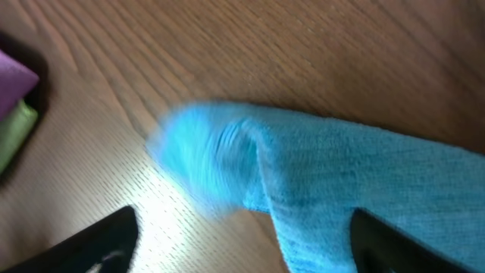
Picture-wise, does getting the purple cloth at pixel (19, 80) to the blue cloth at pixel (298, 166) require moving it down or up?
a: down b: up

a

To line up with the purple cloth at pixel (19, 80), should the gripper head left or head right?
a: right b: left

b

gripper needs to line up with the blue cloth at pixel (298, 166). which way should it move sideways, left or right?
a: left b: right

b

